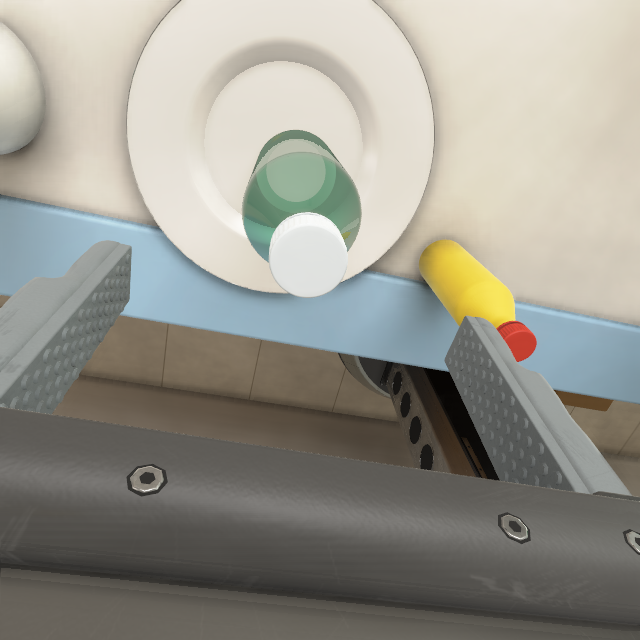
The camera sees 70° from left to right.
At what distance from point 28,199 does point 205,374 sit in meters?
1.191

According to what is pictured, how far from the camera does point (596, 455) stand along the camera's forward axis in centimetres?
10.4

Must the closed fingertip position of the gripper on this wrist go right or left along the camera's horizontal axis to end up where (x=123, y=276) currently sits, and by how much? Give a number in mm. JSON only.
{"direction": "left", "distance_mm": 53}

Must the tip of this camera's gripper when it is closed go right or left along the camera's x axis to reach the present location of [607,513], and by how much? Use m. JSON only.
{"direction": "right", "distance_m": 0.051}

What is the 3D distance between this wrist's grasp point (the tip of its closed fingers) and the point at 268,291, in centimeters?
26.1

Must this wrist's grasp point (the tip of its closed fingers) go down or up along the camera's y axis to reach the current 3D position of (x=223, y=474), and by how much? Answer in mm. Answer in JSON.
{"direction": "down", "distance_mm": 25}

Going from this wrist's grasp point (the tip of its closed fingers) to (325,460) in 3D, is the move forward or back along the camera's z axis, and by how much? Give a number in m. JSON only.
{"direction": "back", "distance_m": 0.087}

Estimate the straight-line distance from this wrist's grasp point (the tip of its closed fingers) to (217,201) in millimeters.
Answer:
258

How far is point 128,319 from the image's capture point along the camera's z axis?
4.634 ft

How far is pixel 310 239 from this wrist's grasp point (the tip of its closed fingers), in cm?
3.7

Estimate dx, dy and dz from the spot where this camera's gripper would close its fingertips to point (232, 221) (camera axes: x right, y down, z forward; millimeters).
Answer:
(-68, -80, 233)

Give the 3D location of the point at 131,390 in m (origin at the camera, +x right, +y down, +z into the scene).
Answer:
(-0.617, 0.231, 1.481)

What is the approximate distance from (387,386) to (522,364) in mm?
778

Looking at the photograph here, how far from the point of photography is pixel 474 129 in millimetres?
376

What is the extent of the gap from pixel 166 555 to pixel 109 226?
1.258 ft

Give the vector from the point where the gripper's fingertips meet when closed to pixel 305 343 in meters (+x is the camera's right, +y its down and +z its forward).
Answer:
(-0.008, 0.027, 0.294)

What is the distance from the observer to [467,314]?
322 millimetres

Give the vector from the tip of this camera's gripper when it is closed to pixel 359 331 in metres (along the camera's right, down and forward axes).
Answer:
(0.045, 0.016, 0.292)

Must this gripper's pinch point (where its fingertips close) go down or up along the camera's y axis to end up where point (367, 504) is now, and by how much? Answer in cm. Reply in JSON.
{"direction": "down", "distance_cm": 2.9}

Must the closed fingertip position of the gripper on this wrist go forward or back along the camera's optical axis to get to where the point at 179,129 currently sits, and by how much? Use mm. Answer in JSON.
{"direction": "forward", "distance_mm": 194}
